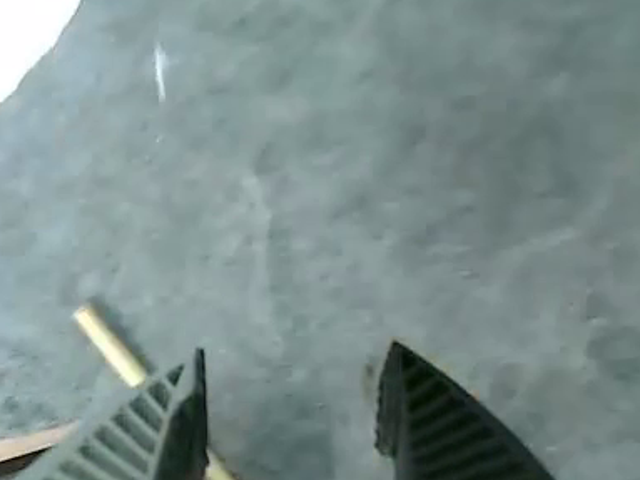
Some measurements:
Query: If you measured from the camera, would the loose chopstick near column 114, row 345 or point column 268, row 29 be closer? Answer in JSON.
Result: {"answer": "point column 268, row 29"}
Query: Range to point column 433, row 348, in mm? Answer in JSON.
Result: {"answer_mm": 206}
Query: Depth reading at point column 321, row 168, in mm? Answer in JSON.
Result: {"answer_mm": 180}
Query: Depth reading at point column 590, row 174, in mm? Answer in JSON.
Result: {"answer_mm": 186}
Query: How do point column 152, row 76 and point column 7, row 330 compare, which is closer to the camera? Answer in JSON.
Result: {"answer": "point column 152, row 76"}
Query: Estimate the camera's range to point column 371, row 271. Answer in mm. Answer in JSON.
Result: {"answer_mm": 194}
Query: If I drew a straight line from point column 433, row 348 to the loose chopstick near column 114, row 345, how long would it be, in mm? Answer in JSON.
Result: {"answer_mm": 86}
